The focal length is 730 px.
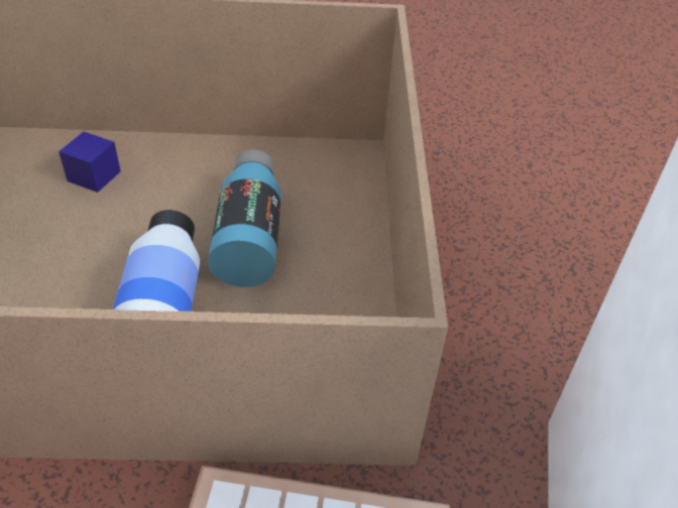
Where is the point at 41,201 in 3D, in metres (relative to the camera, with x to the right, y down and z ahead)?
(-0.218, -0.039, 0.537)

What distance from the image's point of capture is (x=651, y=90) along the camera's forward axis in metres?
0.69

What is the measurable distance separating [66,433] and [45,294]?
126 millimetres

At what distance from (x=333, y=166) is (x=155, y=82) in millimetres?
153

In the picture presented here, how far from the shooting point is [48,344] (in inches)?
12.79

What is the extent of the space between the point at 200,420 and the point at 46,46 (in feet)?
1.09

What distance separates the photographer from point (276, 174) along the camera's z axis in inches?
22.43

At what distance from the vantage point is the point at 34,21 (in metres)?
0.53

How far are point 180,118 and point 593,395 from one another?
1.299 ft

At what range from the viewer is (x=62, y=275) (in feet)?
1.59

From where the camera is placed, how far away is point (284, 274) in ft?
1.62

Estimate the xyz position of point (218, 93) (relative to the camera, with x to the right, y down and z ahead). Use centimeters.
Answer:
(-9.5, -12.7, 57.5)

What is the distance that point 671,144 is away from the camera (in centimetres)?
62.6

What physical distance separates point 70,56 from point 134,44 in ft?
0.17

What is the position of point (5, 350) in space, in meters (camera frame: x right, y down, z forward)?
(-0.150, 0.043, 0.328)

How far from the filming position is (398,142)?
0.49 metres

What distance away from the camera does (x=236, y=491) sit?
0.37 metres

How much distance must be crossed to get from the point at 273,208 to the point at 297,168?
92mm
